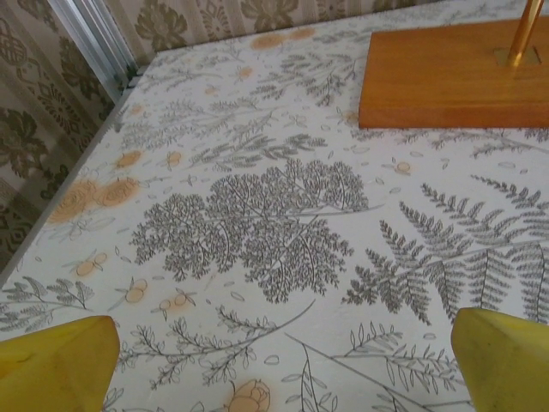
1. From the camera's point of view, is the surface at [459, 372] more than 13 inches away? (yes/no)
no
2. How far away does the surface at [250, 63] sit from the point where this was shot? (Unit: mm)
around 356 millimetres
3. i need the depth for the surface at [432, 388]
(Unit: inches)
around 5.3 inches
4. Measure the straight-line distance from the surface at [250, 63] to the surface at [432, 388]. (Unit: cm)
around 33.0 centimetres
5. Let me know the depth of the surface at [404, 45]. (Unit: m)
around 0.278 metres
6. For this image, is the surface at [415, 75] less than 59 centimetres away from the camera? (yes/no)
yes
